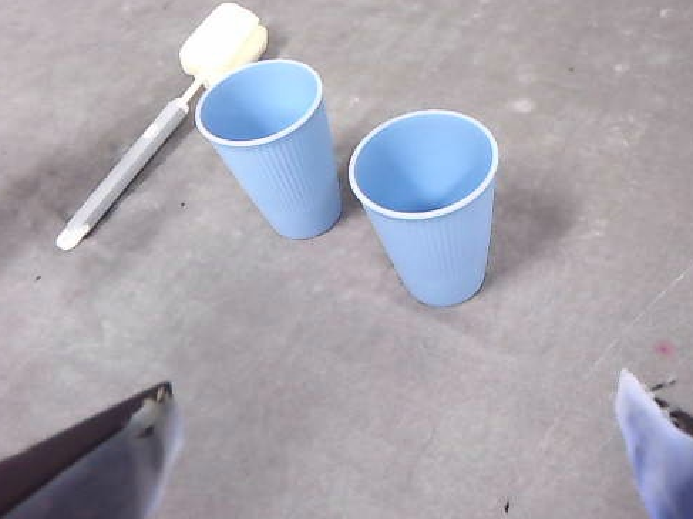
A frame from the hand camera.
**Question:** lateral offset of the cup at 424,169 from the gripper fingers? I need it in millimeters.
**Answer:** 13mm to the right

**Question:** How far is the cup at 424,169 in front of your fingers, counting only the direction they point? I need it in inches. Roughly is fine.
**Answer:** approx. 11in

